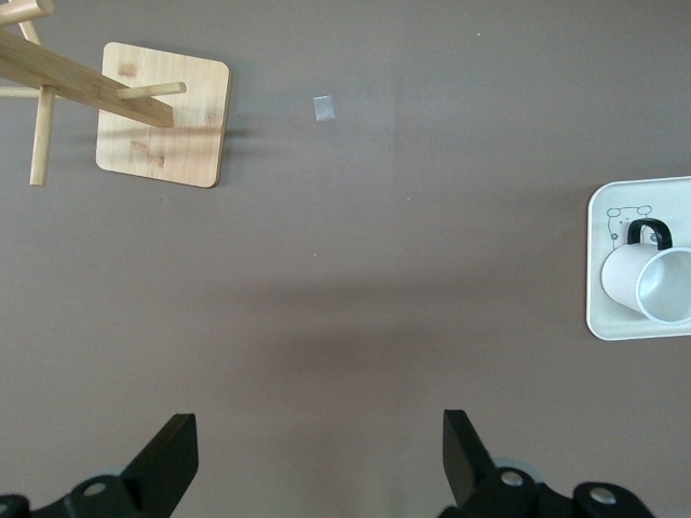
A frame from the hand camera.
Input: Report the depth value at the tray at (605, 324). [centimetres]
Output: That's 57.9 cm.
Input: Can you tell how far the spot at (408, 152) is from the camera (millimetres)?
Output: Close to 548 mm.
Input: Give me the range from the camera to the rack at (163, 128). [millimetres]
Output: 541 mm.
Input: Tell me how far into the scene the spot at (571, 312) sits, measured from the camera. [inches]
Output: Roughly 22.8 in.
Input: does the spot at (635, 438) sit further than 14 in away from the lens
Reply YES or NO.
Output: YES
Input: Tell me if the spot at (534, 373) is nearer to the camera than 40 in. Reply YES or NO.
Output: YES
